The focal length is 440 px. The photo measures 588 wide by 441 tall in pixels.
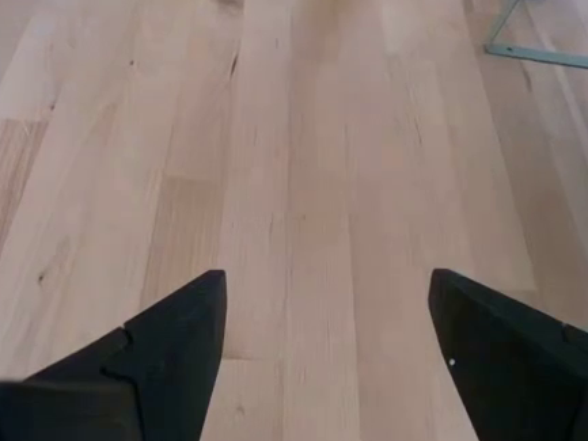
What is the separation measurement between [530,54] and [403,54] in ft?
0.457

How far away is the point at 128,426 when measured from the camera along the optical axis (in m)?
0.057

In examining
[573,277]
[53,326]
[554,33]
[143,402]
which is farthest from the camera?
[554,33]

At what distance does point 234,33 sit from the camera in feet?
1.356

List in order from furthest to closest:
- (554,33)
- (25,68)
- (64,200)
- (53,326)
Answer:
(554,33)
(25,68)
(64,200)
(53,326)

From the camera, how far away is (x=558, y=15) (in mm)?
492

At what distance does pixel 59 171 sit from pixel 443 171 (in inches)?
11.84

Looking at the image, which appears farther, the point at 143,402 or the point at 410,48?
the point at 410,48

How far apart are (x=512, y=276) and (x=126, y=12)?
0.406 meters

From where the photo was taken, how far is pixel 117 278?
0.951ft

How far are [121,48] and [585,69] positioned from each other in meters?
0.461

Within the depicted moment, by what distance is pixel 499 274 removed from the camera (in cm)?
32.8

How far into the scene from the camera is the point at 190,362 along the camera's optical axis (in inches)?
3.10

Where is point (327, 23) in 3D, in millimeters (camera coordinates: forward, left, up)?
(437, -34, 197)

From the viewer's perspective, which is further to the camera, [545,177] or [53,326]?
[545,177]

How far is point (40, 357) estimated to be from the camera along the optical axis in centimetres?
26.2

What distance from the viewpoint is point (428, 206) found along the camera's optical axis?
0.348 meters

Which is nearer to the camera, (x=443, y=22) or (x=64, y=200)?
(x=64, y=200)

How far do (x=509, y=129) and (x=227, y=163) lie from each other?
0.846 feet

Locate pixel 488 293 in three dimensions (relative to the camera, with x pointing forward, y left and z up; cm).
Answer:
(9.0, -4.0, -1.5)

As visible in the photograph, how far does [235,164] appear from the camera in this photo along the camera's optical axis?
1.129 ft

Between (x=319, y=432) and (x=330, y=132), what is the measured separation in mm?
229

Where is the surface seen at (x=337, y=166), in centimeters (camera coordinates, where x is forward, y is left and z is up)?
(35.6, -3.5, 4.4)
